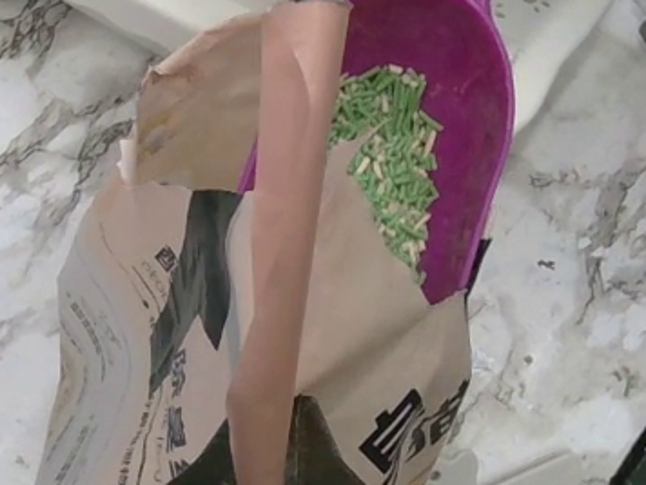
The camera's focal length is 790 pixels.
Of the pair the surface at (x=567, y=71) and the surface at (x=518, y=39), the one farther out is the surface at (x=567, y=71).
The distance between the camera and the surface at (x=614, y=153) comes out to 45 centimeters.
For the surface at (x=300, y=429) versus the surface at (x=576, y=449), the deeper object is the surface at (x=576, y=449).
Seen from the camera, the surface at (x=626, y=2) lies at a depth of 48 centimeters.
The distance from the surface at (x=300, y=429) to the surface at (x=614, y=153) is 38 centimeters.
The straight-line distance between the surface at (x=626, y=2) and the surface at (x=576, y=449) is 27 centimeters.
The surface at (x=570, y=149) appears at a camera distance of 45 centimeters.
